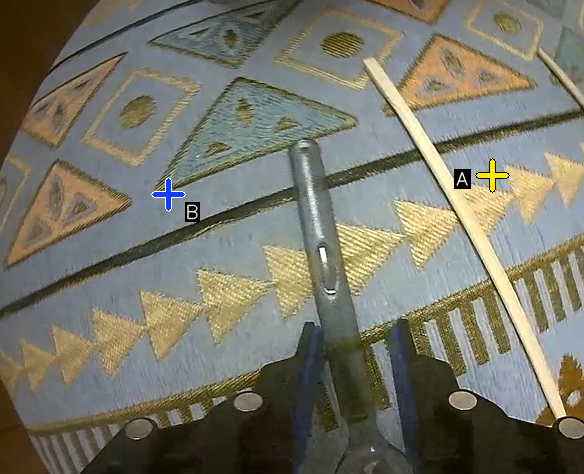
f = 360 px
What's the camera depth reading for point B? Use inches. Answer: 5.7 inches.
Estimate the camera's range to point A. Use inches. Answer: 5.3 inches.
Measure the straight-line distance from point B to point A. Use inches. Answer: 5.4 inches.
